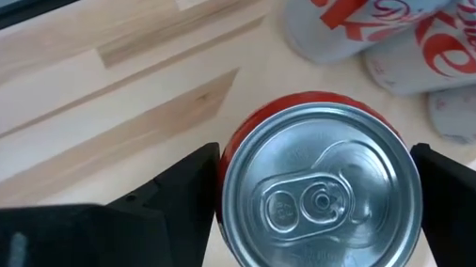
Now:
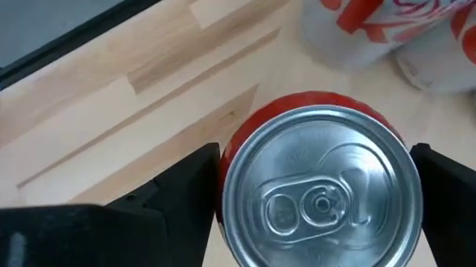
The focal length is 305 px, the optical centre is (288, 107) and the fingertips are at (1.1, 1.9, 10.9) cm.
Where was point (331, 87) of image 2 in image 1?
[307, 80]
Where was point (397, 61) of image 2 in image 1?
[365, 60]
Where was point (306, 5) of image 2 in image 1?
out of view
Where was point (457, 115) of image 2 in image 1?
[412, 114]
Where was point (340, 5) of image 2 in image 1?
[326, 2]
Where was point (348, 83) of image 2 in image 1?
[321, 76]
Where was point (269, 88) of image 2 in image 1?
[247, 75]
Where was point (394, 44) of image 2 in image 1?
[368, 43]
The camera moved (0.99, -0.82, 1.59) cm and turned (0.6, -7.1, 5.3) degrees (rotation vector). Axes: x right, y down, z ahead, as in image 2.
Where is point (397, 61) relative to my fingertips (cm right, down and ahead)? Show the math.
In image 1: (365, 60)
Lens distortion: small
With the camera's turn undone = (365, 60) rotated by (-0.6, 7.1, -5.3) degrees = (402, 53)
Parallax in y = 53 - 61 = -8 px, too small to triangulate
Depth by eye: about 20.5 cm
Right of the camera = (x - centre x) * depth / focal length = (397 - 288) * 20.5 / 305 = 7.3 cm
Down from the camera = (y - centre y) * depth / focal length = (61 - 107) * 20.5 / 305 = -3.1 cm
Offset = (right, down, depth) - fingertips = (7.3, -3.1, 20.5) - (1.1, 1.9, 10.9) = (6.2, -5.0, 9.6) cm
Would closing now pinch that exact spot? no
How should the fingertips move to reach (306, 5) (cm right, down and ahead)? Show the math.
In image 1: out of view, so can't triangulate
Depth by eye: about 17.2 cm
Right of the camera = (x - centre x) * depth / focal length = (306 - 288) * 17.2 / 305 = 1.0 cm
Down from the camera = (y - centre y) * depth / focal length = (5 - 107) * 17.2 / 305 = -5.8 cm
Offset = (right, down, depth) - fingertips = (1.0, -5.8, 17.2) - (1.1, 1.9, 10.9) = (-0.1, -7.7, 6.3) cm
Would closing now pinch that exact spot? no
